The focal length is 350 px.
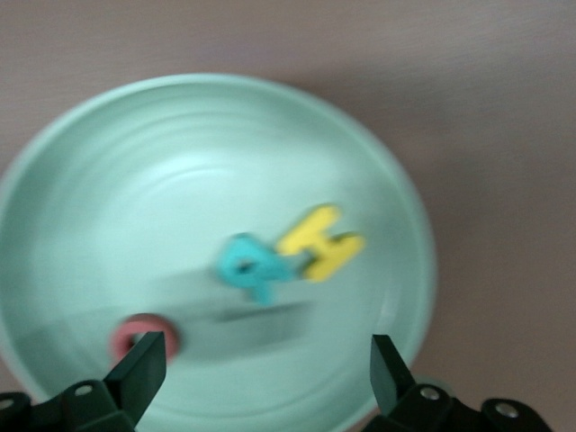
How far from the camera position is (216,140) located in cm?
15.8

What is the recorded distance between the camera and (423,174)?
0.18 meters

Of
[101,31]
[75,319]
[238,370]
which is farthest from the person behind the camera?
[238,370]

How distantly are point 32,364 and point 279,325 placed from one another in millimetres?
119

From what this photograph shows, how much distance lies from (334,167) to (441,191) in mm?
63

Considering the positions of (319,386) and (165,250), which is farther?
(319,386)

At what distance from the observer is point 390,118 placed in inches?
6.67

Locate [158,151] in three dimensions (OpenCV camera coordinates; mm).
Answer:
(-60, -31, 157)

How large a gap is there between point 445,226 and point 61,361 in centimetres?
21.0

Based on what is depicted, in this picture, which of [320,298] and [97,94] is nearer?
[97,94]

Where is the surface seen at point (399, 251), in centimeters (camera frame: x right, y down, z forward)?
(5.3, 1.6, 17.2)

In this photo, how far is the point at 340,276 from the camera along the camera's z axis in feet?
0.61

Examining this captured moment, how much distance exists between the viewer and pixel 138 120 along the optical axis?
14.5 centimetres

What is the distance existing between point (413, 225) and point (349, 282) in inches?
1.89

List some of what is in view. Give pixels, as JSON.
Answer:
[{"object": "red-pink letter", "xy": [136, 333]}]

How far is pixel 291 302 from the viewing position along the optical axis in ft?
0.61

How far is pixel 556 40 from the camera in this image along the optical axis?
6.56 inches

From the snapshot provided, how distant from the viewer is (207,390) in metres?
0.20
